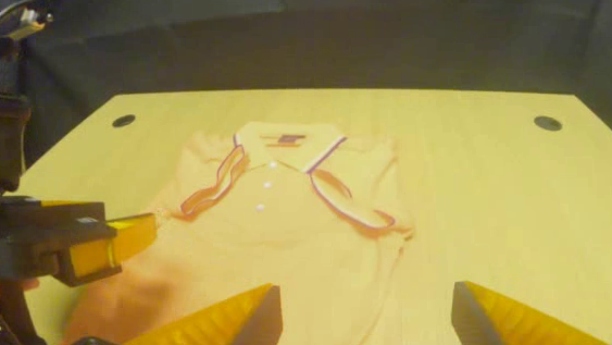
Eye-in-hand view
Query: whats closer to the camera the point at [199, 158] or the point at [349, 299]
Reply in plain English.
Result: That would be the point at [349, 299].
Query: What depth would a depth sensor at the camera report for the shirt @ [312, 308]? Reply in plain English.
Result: The shirt @ [312, 308] sits about 12.0 inches away.
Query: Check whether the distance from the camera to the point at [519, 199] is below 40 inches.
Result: yes
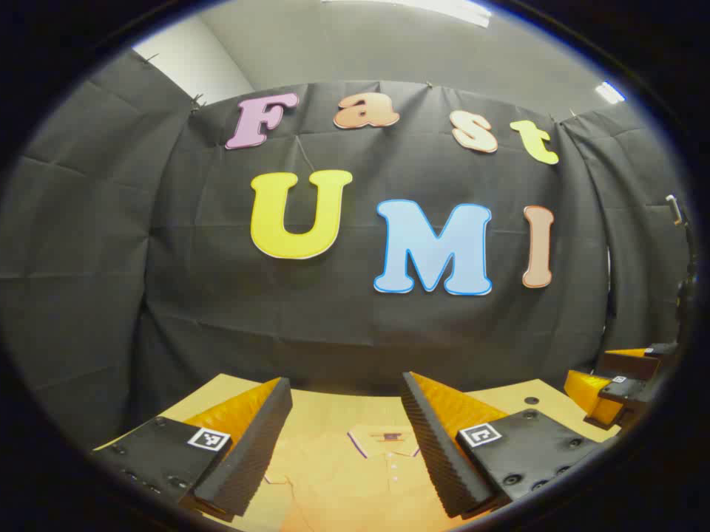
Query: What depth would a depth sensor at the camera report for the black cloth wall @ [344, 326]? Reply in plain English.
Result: The black cloth wall @ [344, 326] sits about 27.4 inches away.
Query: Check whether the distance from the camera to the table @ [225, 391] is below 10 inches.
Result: no
